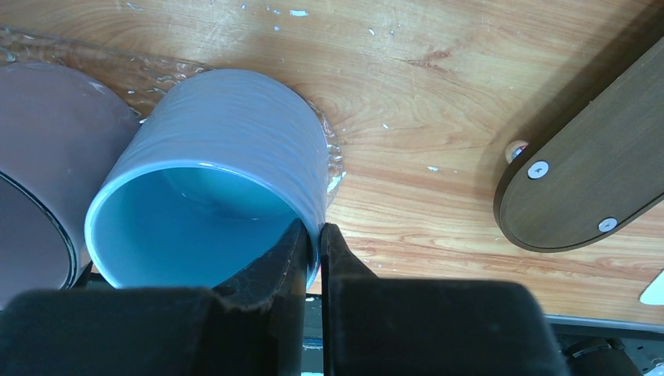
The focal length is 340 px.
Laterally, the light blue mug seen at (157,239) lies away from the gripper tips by 7.8 centimeters to the left.
